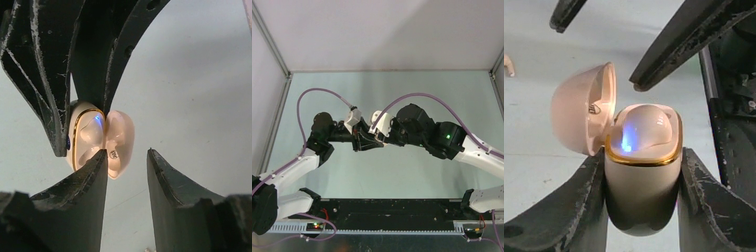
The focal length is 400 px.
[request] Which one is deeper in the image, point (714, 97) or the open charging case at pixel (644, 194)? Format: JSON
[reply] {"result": "point (714, 97)"}
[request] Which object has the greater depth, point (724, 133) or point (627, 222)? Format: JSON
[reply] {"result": "point (724, 133)"}
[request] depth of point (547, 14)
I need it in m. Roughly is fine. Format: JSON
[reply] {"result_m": 0.56}
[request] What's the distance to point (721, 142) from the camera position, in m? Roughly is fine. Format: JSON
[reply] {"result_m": 0.46}
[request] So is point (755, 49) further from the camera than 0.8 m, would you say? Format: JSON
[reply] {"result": false}
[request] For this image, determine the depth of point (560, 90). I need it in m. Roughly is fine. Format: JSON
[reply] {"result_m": 0.12}
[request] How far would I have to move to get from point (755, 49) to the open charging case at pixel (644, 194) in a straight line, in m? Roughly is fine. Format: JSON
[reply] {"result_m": 0.43}
